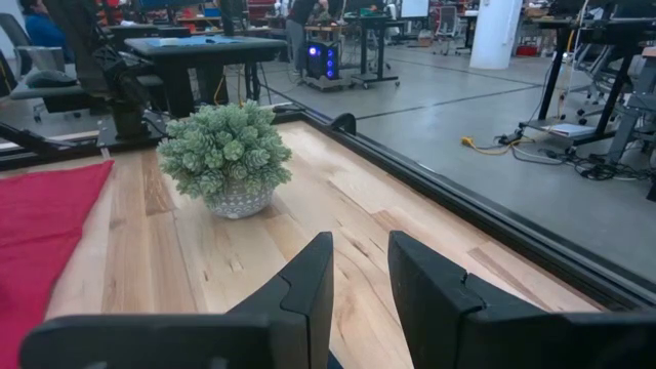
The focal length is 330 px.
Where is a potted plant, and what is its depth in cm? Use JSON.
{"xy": [223, 152], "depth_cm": 35.3}
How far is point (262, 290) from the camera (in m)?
0.067
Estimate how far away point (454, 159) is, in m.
2.365
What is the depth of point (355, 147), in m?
0.627
